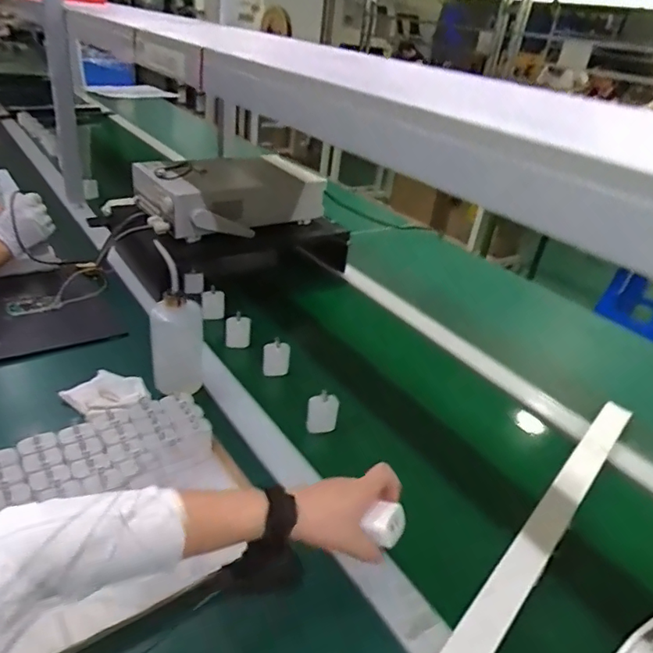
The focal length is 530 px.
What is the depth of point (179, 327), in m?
0.775
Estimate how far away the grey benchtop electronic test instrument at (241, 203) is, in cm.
116.3
